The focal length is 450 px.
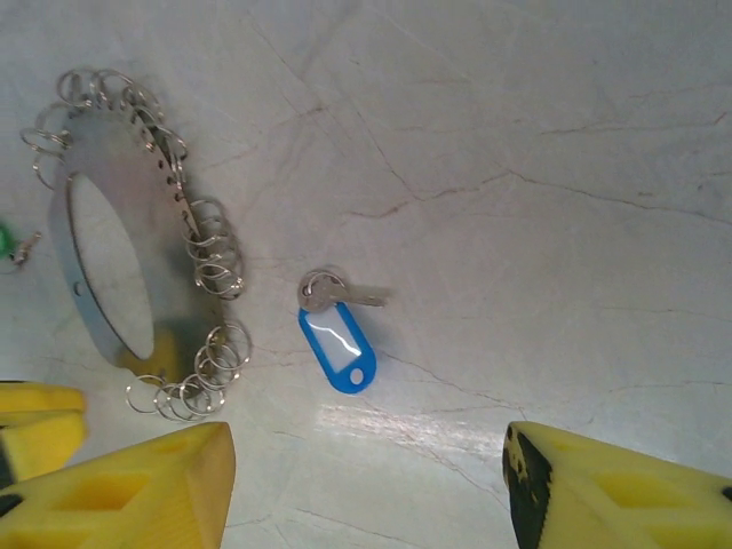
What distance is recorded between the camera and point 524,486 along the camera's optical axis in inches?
3.23

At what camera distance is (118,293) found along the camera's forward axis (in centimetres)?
25.6

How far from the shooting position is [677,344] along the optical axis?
0.14 meters

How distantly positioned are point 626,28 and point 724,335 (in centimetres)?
10.0

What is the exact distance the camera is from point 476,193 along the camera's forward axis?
16.5 cm

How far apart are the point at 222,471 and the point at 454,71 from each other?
149 mm

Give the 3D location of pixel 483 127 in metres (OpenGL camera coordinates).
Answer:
(0.044, 0.053, -0.161)

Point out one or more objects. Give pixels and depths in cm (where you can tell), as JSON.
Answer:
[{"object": "green key", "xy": [5, 239]}, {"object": "blue key", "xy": [339, 339], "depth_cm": 18.5}, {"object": "keyring", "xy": [116, 245]}]

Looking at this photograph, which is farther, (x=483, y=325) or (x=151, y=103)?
(x=151, y=103)

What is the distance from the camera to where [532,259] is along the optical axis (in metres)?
0.16

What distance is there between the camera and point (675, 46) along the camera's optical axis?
0.442 ft

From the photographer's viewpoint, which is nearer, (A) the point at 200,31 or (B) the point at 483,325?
(B) the point at 483,325

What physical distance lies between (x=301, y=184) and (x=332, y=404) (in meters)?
0.10

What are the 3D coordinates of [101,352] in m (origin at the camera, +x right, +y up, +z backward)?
(-0.156, -0.046, -0.269)

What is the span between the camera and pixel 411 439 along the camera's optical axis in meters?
0.19

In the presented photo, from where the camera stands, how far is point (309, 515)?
21.4 centimetres

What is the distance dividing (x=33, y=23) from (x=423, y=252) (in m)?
0.27

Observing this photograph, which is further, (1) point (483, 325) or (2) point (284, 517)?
(2) point (284, 517)
